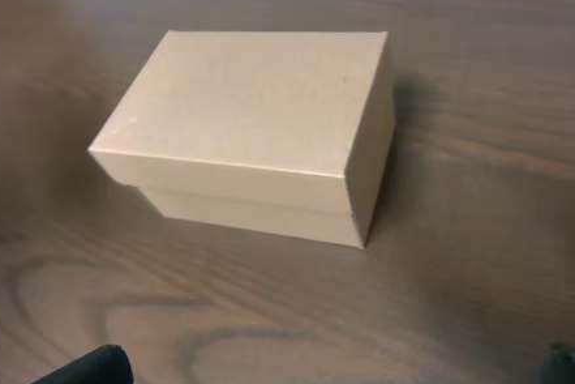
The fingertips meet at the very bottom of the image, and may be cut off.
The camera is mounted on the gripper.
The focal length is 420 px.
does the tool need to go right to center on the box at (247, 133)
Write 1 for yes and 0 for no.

0

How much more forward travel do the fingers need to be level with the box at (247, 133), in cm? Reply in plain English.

Estimated 21 cm.

